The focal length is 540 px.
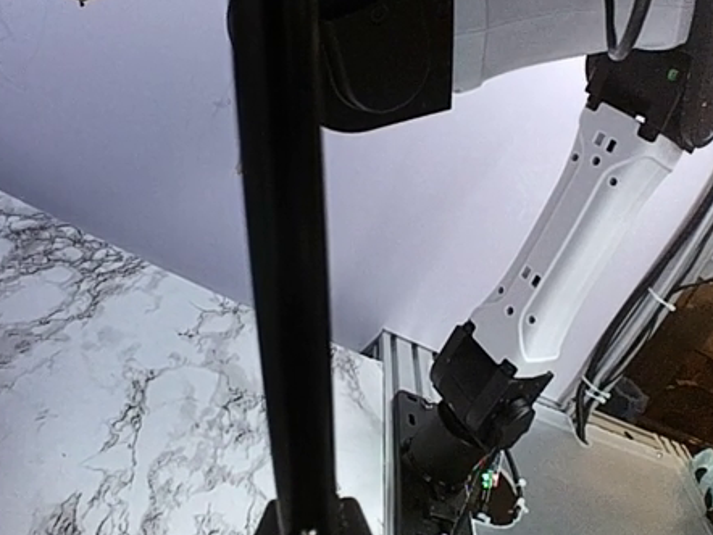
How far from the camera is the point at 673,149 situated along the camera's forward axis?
30.6 centimetres

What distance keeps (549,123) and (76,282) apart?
51.6 cm

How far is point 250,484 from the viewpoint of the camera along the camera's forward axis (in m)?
0.37

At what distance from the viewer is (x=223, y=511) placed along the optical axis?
336 millimetres

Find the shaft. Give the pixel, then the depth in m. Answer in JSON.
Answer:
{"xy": [273, 244], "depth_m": 0.051}

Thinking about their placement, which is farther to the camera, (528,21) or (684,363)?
(684,363)

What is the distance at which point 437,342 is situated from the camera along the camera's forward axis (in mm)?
680

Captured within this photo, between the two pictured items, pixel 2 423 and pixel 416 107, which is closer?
pixel 416 107

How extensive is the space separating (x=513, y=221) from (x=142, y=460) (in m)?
0.46

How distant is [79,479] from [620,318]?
62.1cm

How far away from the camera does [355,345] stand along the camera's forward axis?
2.226 feet

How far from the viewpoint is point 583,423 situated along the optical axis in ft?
2.15

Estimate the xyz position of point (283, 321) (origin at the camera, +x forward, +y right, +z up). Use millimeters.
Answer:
(54, -7, -5)

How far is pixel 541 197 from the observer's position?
0.60 meters

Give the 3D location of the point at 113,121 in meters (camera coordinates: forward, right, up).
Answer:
(0.560, -0.275, 0.165)

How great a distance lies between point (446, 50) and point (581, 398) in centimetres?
61.4

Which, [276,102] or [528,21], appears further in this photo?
[528,21]

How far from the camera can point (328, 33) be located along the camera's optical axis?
0.469 ft
